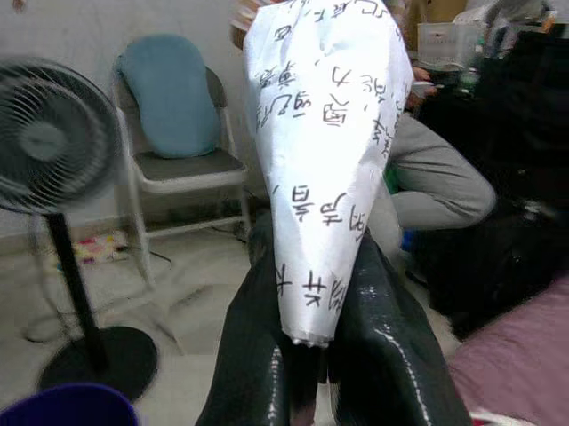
[request] What depth would a depth sensor at the camera report for the white printed wrapper at (322, 159)?
[reply] roughly 6.1 cm
[request] In this photo, does pixel (420, 216) lie less than 220 cm from the point the shot was taken from? (yes/no)
[reply] yes
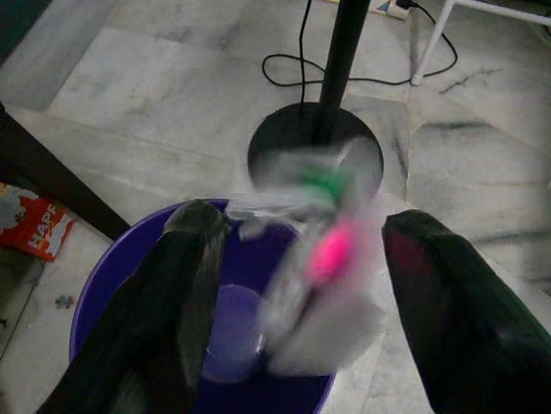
[request] What depth would a depth sensor at the camera report for the small red packet at (31, 226)?
[reply] roughly 59.0 cm
[request] In this photo, does pixel (426, 162) lie less than 40 cm from the point the shot was taken from? (yes/no)
[reply] no
